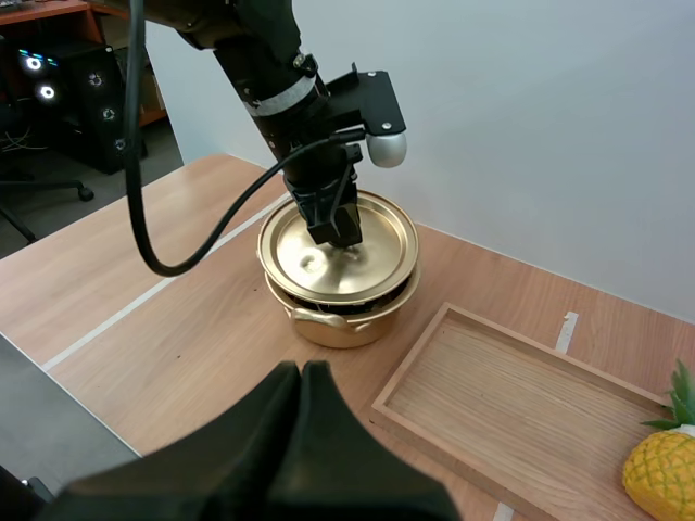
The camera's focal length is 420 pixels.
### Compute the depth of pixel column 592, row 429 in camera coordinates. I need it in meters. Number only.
0.383

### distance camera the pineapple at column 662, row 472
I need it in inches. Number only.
12.0

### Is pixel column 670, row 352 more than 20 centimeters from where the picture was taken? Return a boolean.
True

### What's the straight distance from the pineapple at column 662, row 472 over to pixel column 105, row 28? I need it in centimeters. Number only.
276.7

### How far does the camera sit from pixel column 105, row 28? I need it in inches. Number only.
85.7

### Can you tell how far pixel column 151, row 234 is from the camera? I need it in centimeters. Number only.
61.4

